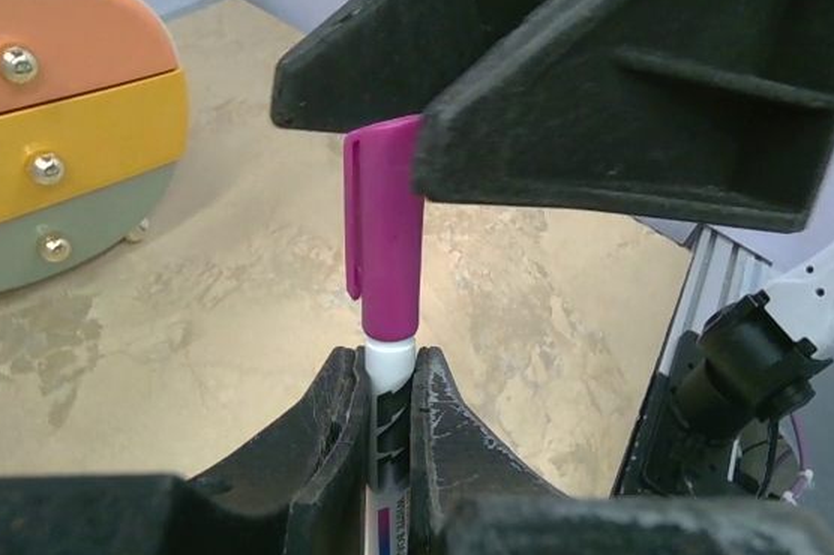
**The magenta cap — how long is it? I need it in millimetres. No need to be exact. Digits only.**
41

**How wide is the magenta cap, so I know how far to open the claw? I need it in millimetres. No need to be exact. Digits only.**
14

